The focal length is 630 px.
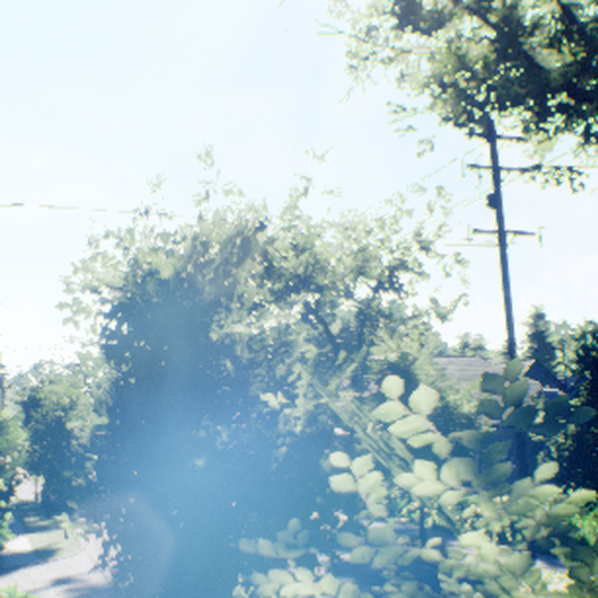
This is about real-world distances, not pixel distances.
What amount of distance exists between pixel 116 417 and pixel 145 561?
5.72ft

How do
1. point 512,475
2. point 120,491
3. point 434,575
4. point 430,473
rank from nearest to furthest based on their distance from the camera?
point 430,473 → point 120,491 → point 434,575 → point 512,475

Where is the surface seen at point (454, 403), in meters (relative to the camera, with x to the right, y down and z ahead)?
(4.76, 3.45, 20.99)

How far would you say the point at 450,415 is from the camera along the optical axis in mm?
20371

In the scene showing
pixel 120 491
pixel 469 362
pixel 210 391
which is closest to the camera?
pixel 120 491

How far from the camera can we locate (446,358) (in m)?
43.1

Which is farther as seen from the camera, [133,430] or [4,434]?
[4,434]

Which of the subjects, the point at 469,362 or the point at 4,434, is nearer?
the point at 4,434

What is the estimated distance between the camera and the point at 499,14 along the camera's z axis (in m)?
21.7

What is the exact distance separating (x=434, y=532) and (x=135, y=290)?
19.4 meters

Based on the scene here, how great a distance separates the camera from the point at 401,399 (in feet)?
69.5

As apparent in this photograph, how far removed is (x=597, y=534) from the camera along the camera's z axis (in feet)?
9.38

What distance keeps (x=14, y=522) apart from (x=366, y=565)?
1879 centimetres

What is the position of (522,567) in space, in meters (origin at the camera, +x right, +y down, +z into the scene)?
(0.51, 0.63, 1.51)

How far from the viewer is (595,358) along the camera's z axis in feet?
48.8

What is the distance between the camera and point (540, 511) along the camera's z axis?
2161mm

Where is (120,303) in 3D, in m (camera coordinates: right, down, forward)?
(-2.18, 0.06, 7.37)

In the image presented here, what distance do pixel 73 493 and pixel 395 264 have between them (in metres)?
28.5

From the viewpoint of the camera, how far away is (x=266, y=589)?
1.54 m

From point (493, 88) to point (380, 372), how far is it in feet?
32.2

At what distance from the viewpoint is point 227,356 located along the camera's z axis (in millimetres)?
8243

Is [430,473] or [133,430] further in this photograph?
[133,430]

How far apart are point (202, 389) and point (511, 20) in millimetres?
15454
